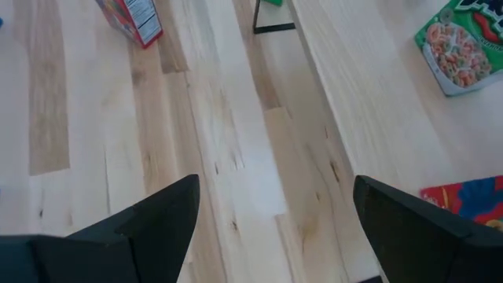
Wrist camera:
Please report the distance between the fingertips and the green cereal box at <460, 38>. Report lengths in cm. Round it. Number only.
23
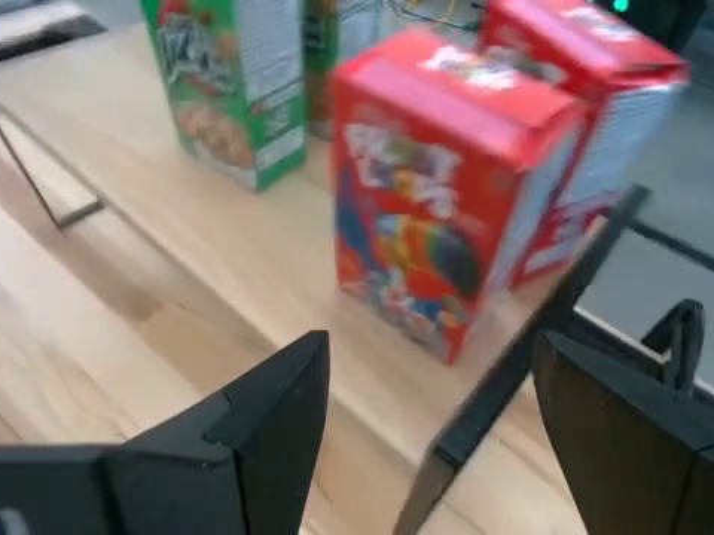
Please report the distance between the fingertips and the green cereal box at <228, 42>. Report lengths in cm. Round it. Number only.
18
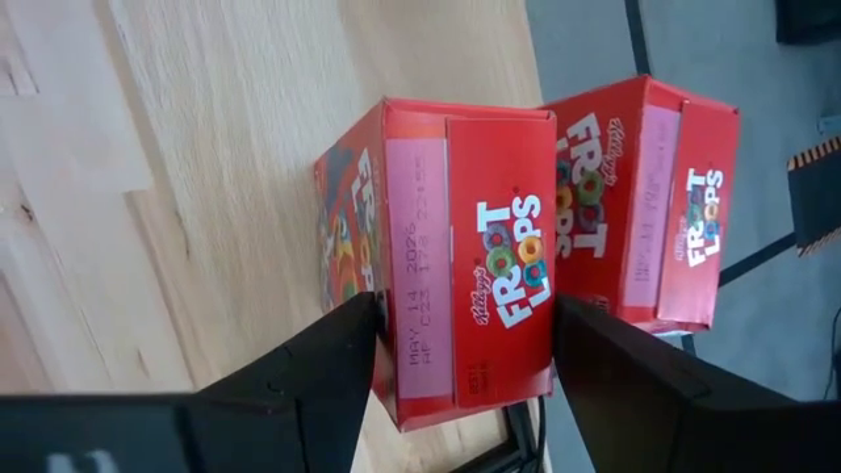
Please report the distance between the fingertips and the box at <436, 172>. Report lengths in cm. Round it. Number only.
4
